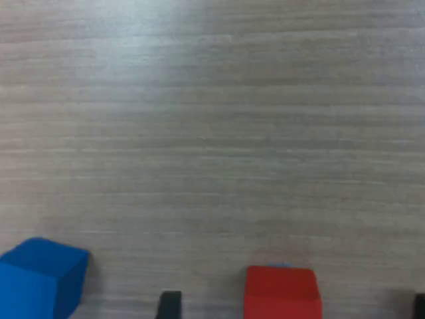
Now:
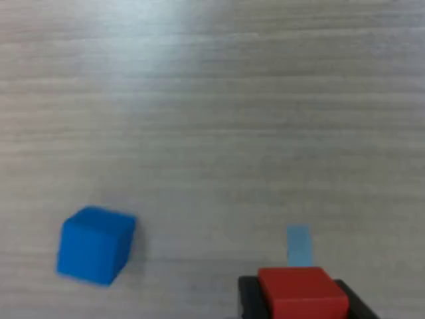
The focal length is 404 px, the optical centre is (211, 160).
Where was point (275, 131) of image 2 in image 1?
[251, 150]
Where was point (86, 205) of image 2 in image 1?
[31, 236]
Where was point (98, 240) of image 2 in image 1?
[36, 282]
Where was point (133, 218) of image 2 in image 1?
[86, 253]
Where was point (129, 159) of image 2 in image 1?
[82, 182]
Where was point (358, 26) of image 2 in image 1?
[347, 27]
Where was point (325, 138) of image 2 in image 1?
[310, 158]
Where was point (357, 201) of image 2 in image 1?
[349, 233]
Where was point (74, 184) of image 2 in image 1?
[17, 211]
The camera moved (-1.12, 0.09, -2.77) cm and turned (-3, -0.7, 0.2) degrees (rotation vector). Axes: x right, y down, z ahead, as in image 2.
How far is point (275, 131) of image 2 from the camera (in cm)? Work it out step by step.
Match in image 1: (251, 150)
Lens distortion: small
Without the rotation = (251, 150) rotated by (3, 0.7, -0.2) degrees = (256, 129)
Parallax in x = 256 − 275 = -19 px
Pixels from centre = 256 − 211 = 45 px
Depth = (focal length × move right − pixels from centre × move ahead) ÷ parallax = (404 × (-1.12) − 45 × (-2.77)) ÷ (-19) = (-452.48 − (-124.65)) ÷ (-19) = -327.83 ÷ (-19) = 17.3 cm
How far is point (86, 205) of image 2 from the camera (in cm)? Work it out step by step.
Match in image 1: (31, 236)
Lens distortion: small
Without the rotation = (31, 236) rotated by (3, 0.7, -0.2) degrees = (39, 215)
Parallax in x = 39 − 86 = -47 px
Pixels from centre = 39 − 211 = -172 px
Depth = (focal length × move right − pixels from centre × move ahead) ÷ parallax = (404 × (-1.12) − (-172) × (-2.77)) ÷ (-47) = (-452.48 − 476.44) ÷ (-47) = -928.92 ÷ (-47) = 19.8 cm
